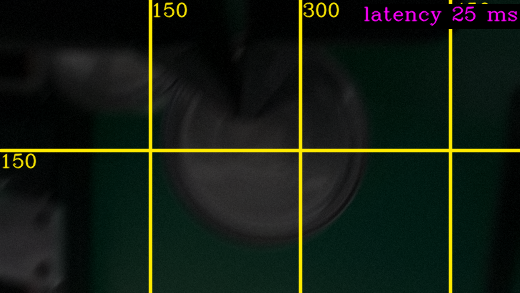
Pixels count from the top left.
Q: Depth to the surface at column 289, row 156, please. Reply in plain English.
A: I'd say 111 millimetres.
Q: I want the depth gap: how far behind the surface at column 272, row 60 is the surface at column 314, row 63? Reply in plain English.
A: Estimated 50 millimetres.
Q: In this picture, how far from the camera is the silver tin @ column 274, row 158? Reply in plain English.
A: It's roughly 112 millimetres from the lens.
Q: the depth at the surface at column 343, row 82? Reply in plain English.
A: Maybe 112 millimetres.
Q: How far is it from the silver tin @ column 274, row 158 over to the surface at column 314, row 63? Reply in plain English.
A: 44 millimetres
